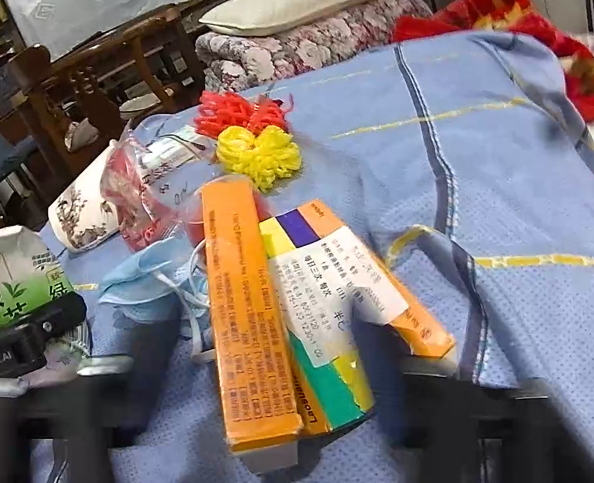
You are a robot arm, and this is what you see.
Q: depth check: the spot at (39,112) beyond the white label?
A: Yes
